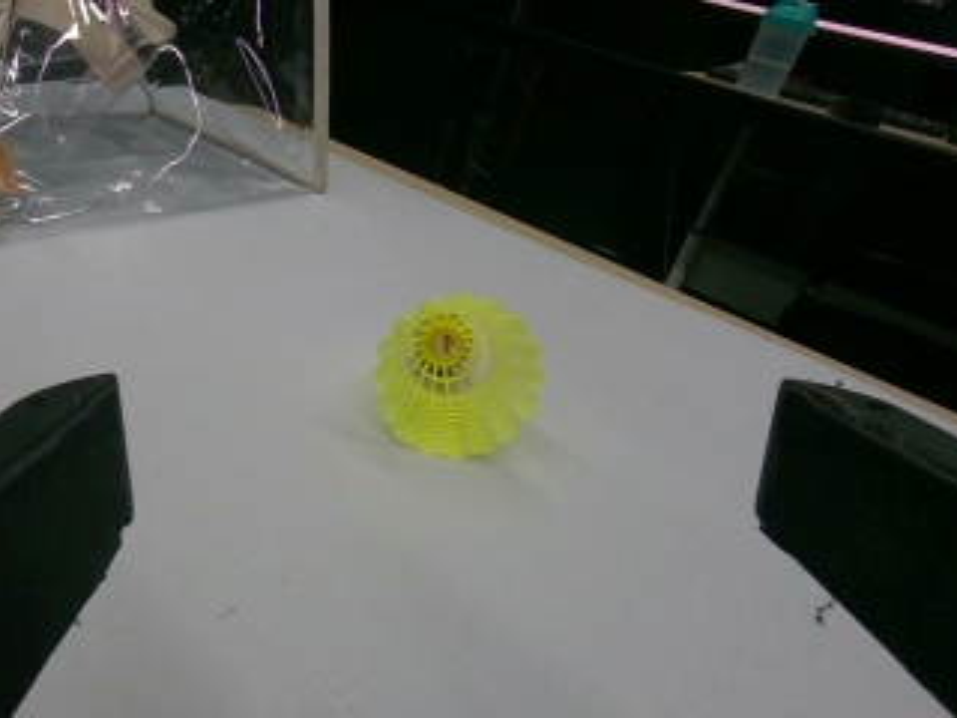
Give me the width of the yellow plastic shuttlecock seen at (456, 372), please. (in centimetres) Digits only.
6.1
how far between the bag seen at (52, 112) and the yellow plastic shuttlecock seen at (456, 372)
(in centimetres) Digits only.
33.2
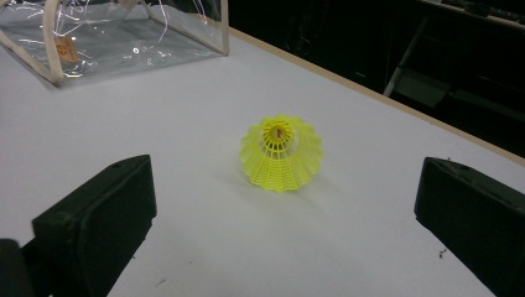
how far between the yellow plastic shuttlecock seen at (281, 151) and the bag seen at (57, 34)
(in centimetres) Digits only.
28.1
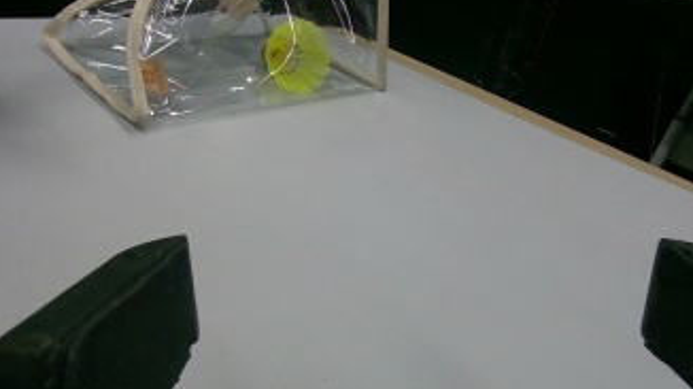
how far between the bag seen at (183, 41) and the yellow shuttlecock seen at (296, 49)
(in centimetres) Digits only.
10.7
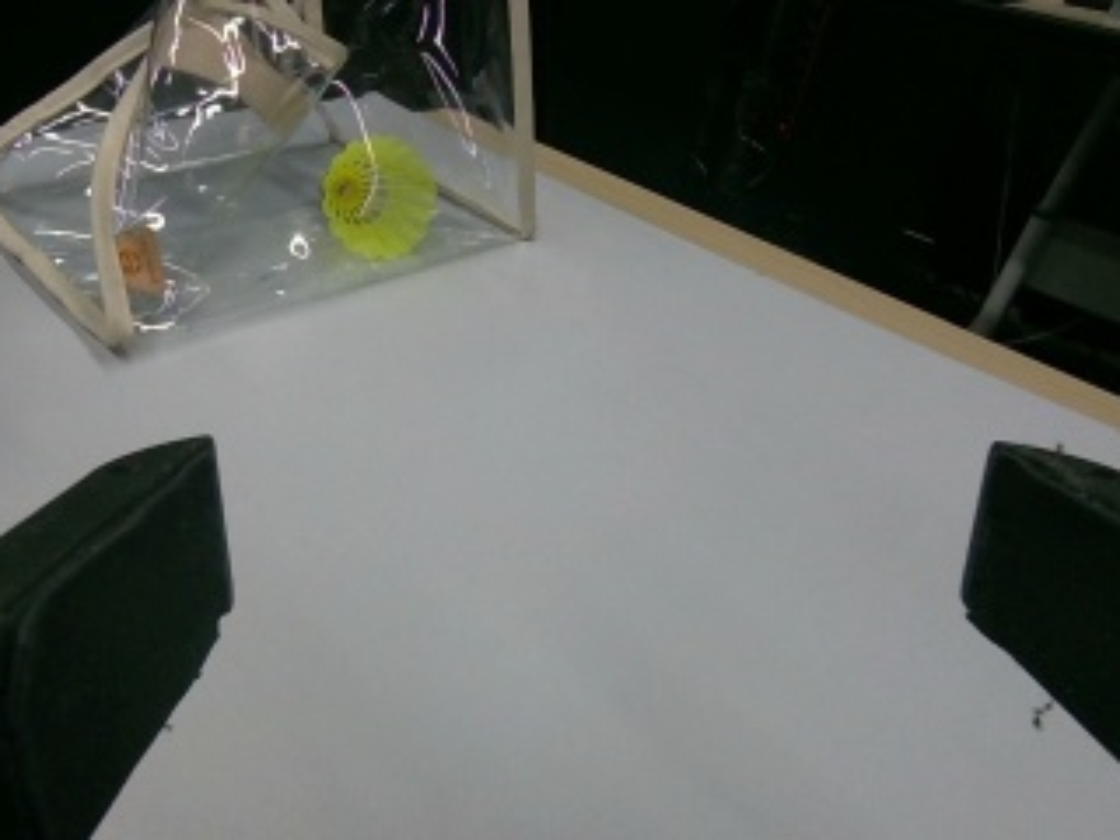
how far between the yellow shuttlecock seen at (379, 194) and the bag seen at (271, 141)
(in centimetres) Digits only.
6.6
